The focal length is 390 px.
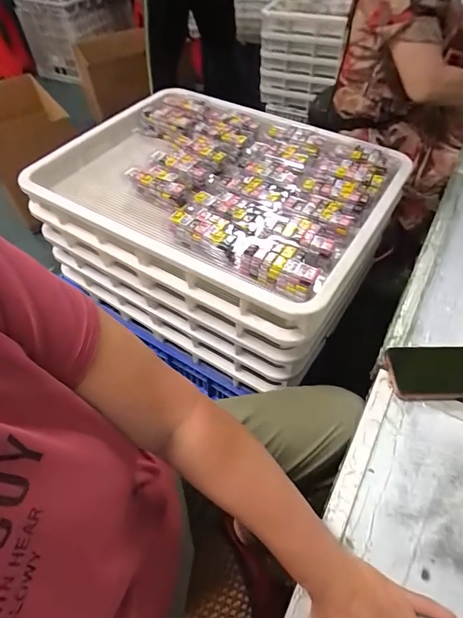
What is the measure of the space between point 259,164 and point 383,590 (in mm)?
667

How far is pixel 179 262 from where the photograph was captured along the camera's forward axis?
588 mm

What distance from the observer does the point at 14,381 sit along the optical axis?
0.726 ft

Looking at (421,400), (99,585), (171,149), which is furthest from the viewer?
(171,149)

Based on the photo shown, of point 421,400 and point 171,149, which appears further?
point 171,149

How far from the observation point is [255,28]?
1422mm

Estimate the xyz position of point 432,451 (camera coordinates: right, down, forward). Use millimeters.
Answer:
(254, 180, 488)

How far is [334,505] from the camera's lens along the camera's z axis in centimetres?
45.2

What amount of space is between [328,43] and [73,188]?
87.7 cm

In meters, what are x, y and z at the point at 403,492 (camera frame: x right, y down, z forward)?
(0.204, 0.218, 0.458)

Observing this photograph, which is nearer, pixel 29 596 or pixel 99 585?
pixel 29 596

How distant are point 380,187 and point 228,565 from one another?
672mm

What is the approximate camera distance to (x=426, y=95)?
863mm

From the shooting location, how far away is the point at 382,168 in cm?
73.6

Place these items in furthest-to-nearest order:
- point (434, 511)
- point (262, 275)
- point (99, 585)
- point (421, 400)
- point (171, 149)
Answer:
1. point (171, 149)
2. point (262, 275)
3. point (421, 400)
4. point (434, 511)
5. point (99, 585)

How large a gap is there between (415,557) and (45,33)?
9.622 ft

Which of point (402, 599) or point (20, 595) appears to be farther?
point (402, 599)

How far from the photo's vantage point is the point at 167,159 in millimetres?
745

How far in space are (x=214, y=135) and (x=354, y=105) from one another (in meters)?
0.39

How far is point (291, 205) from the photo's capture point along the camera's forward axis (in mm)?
668

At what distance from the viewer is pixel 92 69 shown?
5.927 ft

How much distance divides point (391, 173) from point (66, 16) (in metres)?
2.30

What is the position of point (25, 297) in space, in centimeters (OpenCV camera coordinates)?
(-12.8, -0.7, 24.0)
